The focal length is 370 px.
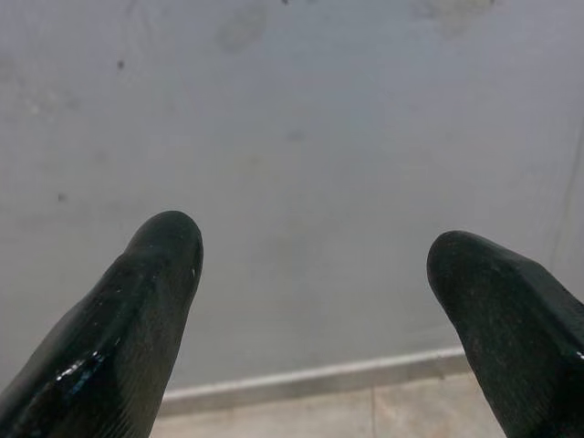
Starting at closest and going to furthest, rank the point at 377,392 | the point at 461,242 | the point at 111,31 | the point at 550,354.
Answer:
1. the point at 550,354
2. the point at 461,242
3. the point at 111,31
4. the point at 377,392

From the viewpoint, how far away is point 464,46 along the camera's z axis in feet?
1.750

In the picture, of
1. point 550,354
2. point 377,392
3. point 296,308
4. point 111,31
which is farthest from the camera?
point 377,392

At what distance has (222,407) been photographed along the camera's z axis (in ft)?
3.048

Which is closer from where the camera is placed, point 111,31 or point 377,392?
point 111,31

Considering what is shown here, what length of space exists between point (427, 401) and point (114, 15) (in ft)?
3.193

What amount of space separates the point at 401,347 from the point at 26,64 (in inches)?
34.80

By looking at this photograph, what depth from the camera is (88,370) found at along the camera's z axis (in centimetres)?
5.4

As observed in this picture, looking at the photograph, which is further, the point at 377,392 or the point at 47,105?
the point at 377,392

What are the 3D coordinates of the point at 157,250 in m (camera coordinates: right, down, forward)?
(-0.030, 0.006, 0.079)

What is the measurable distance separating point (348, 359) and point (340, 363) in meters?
0.021

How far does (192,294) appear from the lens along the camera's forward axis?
0.097 meters

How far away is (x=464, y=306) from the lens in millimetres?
87

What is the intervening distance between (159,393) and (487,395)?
69 mm

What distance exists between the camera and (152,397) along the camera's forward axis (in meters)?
0.072

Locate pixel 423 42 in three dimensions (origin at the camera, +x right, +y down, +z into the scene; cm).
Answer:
(18.0, -25.6, 52.8)

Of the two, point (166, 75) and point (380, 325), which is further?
point (380, 325)

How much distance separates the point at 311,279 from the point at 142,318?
0.699m

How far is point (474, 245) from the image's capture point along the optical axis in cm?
8.9

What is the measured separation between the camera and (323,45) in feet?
1.699

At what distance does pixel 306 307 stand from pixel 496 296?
0.731 metres

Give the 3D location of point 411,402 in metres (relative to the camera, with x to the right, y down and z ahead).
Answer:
(0.271, 0.433, 0.881)

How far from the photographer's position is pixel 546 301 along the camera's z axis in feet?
0.213
